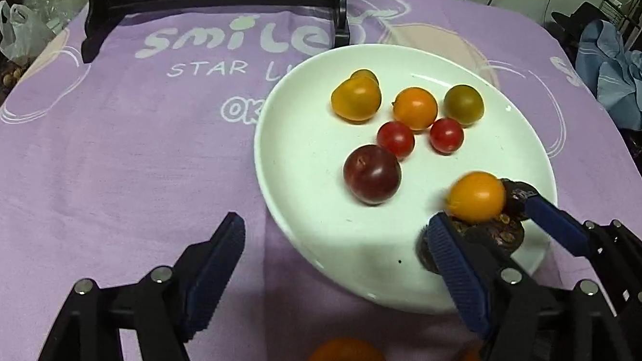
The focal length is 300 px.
**Question:** is the red fruit @ <371, 167> less than 90 millimeters across
[A] Yes [B] No
**Answer:** A

**Question:** Tell me: right or left, which way does the small dark red tomato @ <446, 135> have to move to be centred across the width of the photo?
[A] left [B] right
**Answer:** A

**Question:** quick one: in the image, would the red fruit @ <371, 167> go down or up to get to the white plate @ <360, 245>?
[A] up [B] down
**Answer:** B

**Question:** Which way does the white plate @ <360, 245> have to go in the picture to reach the small dark red tomato @ <446, 135>? Up or down?
[A] up [B] down
**Answer:** A

